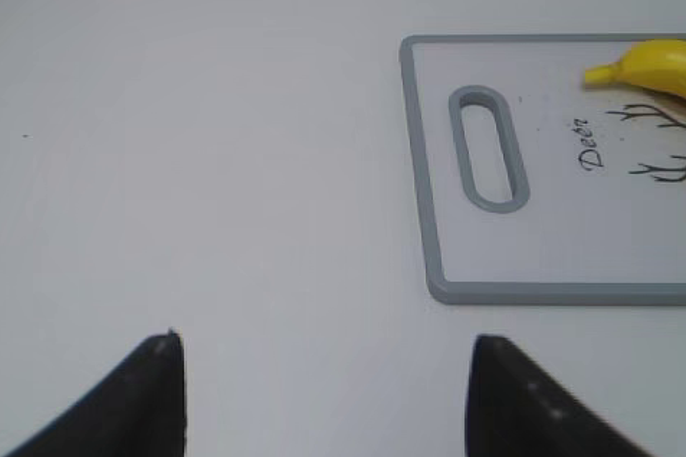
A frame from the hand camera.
- how far till the fingertips are even with the cutting board near x=554, y=186
Use inches.
- 12.2 in
- So is the cutting board near x=554, y=186 left of the fingers, or right of them?
- right
